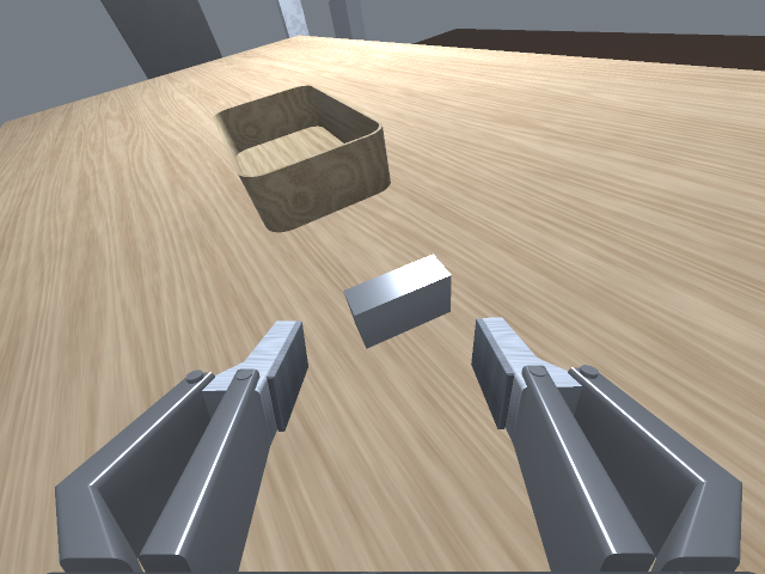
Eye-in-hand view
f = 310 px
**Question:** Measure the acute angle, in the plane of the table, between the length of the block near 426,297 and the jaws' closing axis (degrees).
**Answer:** 22

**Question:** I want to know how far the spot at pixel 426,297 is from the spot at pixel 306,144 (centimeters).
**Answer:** 36.4

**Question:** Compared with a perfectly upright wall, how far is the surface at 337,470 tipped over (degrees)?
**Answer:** 90

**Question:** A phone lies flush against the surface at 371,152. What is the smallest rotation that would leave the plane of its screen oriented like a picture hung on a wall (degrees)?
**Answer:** 0

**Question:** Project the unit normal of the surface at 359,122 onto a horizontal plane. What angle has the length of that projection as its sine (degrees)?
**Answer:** 90

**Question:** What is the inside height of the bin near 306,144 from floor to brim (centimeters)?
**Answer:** 5.7

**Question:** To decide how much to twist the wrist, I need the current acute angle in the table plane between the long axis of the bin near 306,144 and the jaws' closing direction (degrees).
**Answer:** 62

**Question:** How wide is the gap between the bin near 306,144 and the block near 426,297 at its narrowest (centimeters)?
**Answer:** 14.3

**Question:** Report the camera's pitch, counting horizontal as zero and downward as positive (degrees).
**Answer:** 46

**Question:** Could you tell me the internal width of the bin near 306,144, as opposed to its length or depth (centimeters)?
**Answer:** 14.0

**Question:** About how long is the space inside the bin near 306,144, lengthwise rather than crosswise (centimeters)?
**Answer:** 25.1

